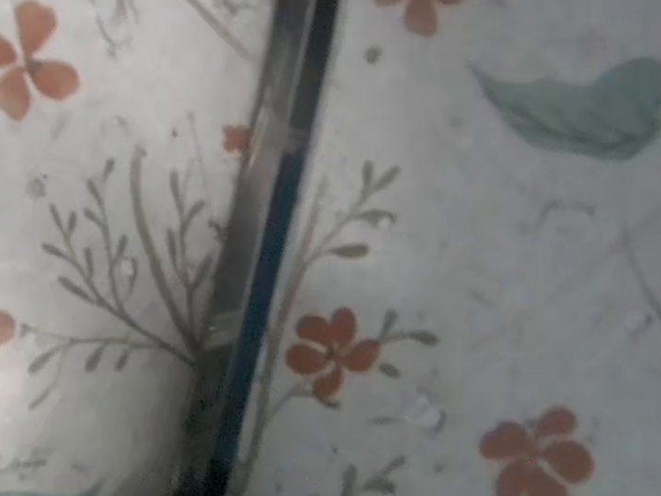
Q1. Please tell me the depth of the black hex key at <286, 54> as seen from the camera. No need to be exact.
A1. 9cm

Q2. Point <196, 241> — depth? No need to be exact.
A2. 9cm

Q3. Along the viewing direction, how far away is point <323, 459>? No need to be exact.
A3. 10cm

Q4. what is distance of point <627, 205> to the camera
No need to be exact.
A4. 10cm

